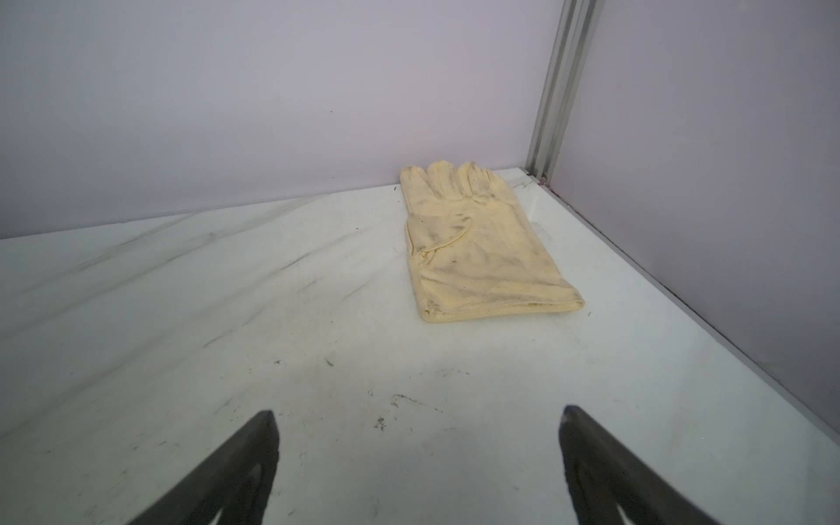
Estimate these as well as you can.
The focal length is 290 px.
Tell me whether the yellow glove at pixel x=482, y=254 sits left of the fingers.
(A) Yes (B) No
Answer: B
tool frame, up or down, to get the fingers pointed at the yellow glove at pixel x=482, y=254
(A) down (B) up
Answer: A
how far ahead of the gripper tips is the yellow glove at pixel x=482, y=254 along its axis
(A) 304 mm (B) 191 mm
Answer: B
